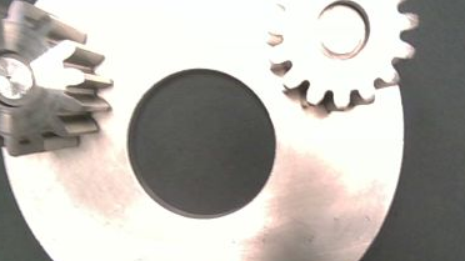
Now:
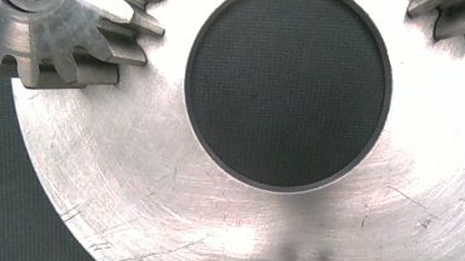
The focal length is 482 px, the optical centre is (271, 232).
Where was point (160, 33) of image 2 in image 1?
[107, 109]
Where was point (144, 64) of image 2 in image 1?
[97, 131]
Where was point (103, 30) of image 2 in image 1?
[61, 116]
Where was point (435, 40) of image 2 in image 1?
[303, 107]
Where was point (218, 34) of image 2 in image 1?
[150, 107]
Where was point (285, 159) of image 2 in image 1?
[206, 194]
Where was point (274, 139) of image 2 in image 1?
[196, 180]
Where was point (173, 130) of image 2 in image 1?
[120, 177]
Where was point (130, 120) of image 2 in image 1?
[89, 170]
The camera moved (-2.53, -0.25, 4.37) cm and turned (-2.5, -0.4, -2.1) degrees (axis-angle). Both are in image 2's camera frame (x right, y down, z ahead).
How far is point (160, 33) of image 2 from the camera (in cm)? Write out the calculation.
In image 1: (107, 109)
Lens distortion: small
With the camera's turn undone = (107, 109) rotated by (2.5, 0.4, 2.1) degrees = (114, 81)
Parallax in y = 81 - 33 = 48 px
Pixels from centre = 81 - 232 = -151 px
Depth = (focal length · move down - pixels from centre · move ahead) / parallax = (482 · (-0.25) - (-151) · 4.37) / 48 = (-120.5 - (-659.87)) / 48 = 539.37 / 48 = 11.2 cm
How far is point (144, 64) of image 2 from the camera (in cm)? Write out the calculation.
In image 1: (97, 131)
Lens distortion: small
With the camera's turn undone = (97, 131) rotated by (2.5, 0.4, 2.1) degrees = (103, 103)
Parallax in x = 103 - 144 = -41 px
Pixels from centre = 103 - 271 = -168 px
Depth = (focal length · move right - pixels from centre · move ahead) / parallax = (482 · (-2.53) - (-168) · 4.37) / (-41) = (-1219.46 - (-734.16)) / (-41) = -485.3 / (-41) = 11.8 cm
